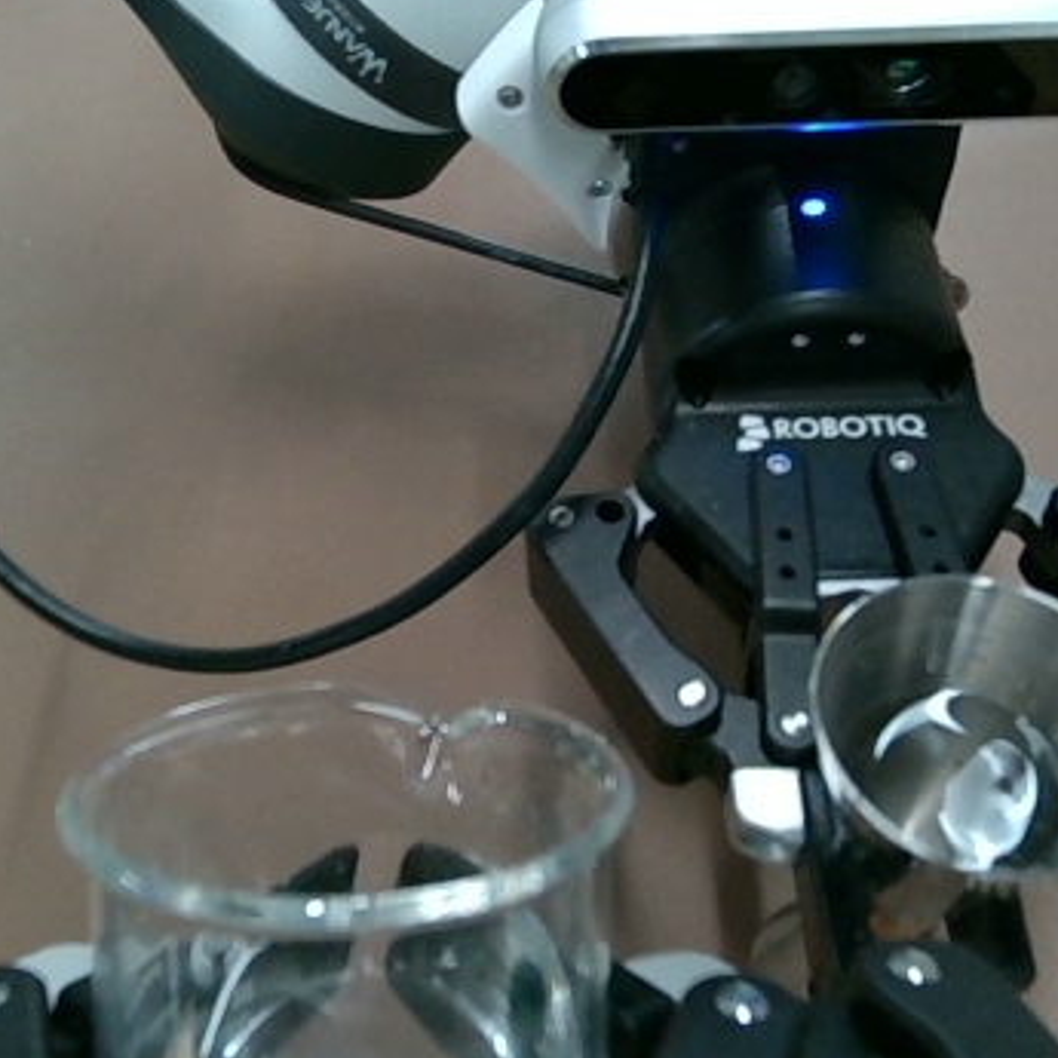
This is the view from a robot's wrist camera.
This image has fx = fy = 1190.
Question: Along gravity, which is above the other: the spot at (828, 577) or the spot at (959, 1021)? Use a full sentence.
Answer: The one that's higher is the spot at (959, 1021).

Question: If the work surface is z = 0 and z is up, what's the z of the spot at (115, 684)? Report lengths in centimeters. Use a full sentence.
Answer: Relative to the work surface, the height of the spot at (115, 684) is 0.0 cm.

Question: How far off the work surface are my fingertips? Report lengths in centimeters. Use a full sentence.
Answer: The fingertips are 14.8 cm off the work surface.

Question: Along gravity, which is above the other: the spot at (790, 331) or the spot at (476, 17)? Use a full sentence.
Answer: The one that's higher is the spot at (476, 17).

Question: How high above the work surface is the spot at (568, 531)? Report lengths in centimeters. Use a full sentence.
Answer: Measured up from the work surface, the spot at (568, 531) is at 11.1 cm.

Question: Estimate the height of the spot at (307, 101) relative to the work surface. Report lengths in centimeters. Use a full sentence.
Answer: Relative to the work surface, the height of the spot at (307, 101) is 15.0 cm.

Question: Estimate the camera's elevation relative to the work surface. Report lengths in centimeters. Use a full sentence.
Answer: The camera is 30.2 cm above the work surface.

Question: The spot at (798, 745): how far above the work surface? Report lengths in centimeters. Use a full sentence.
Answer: Relative to the work surface, the height of the spot at (798, 745) is 11.5 cm.

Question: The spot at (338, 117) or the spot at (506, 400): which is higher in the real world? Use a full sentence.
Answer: Of the spot at (338, 117) and the spot at (506, 400), the spot at (338, 117) is higher.

